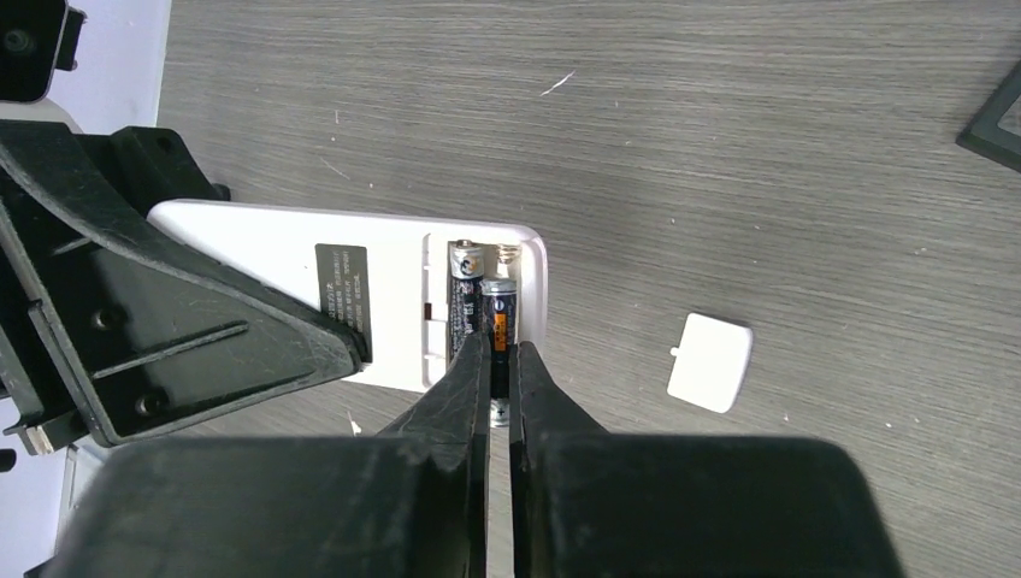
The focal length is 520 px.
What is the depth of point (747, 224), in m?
0.282
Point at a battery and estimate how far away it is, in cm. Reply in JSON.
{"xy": [497, 288], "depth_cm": 14.3}
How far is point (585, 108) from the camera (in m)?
0.320
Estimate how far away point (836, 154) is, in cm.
26.2
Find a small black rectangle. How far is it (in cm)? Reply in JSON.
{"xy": [342, 259], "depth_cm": 15.5}
